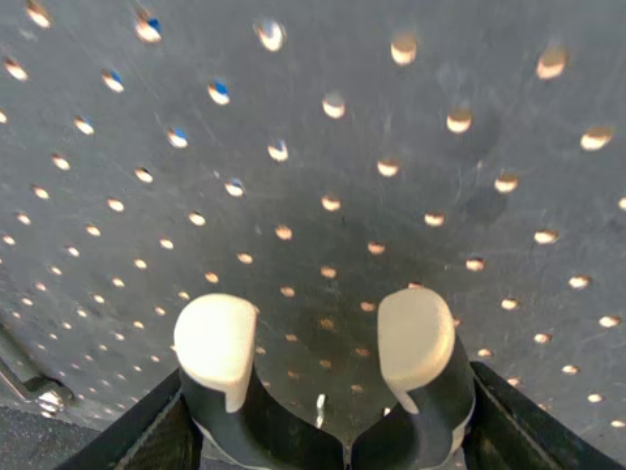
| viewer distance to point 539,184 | 0.090 m |
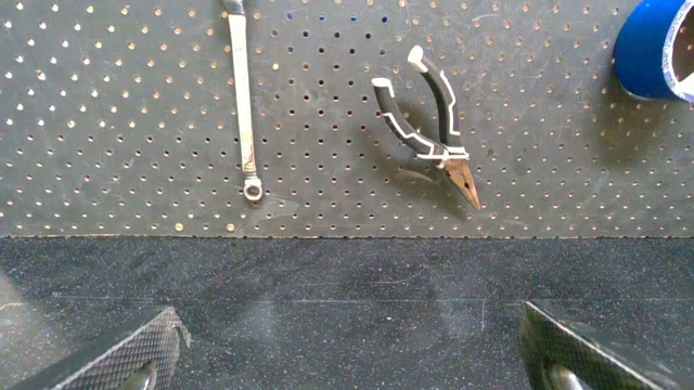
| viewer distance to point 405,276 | 0.326 m |
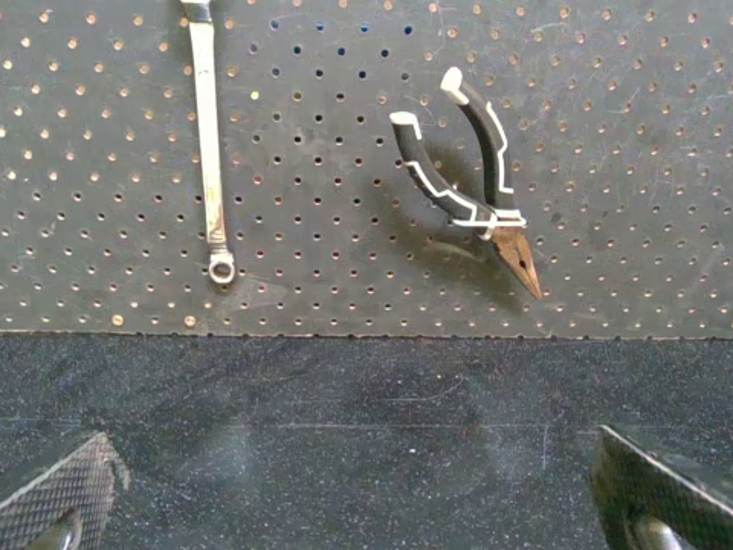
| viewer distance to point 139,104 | 0.292 m |
